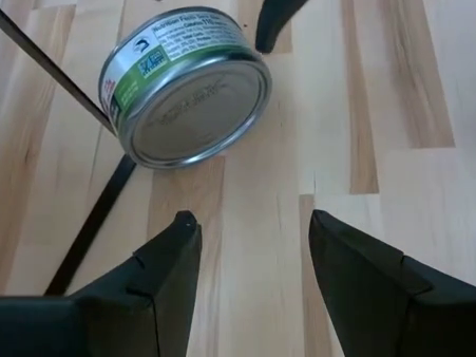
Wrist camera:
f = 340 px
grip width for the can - 7.3 centimetres
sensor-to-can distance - 14.9 centimetres
